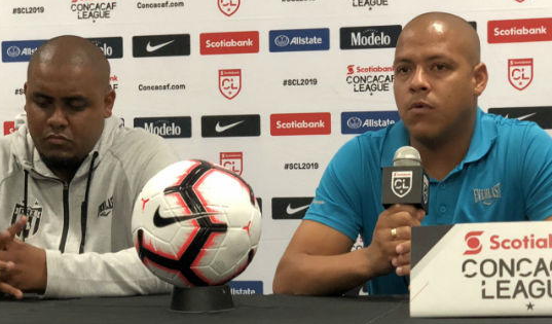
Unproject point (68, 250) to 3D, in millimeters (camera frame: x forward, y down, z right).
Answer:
(2063, 229, -537)

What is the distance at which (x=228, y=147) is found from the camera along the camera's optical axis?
11.1 feet

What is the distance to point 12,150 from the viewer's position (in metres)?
2.16

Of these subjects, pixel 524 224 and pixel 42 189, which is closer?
pixel 524 224

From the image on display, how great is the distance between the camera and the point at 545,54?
124 inches

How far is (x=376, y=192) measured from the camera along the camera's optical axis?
1.98 m

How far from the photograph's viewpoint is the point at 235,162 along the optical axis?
11.1 ft

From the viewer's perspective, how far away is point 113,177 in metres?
2.14

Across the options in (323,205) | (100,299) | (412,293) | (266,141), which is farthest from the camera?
(266,141)

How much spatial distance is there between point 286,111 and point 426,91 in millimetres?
1467

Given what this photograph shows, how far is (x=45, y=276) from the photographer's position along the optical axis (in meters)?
1.67

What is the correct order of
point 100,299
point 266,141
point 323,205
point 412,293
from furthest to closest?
point 266,141
point 323,205
point 100,299
point 412,293

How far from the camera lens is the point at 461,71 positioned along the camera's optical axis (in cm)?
195

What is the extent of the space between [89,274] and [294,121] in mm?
1725

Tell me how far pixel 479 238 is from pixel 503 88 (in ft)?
6.63

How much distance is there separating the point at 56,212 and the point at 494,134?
45.5 inches

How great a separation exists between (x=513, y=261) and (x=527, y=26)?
2.11m

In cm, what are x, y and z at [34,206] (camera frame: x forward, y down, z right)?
(212, 12, -64)

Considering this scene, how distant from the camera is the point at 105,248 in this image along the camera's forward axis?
6.87 feet

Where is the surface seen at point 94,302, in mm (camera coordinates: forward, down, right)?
(1578, 278, -359)

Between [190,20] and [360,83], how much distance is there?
2.54ft

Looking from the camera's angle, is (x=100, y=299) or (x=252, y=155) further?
(x=252, y=155)

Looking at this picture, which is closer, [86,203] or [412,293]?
[412,293]
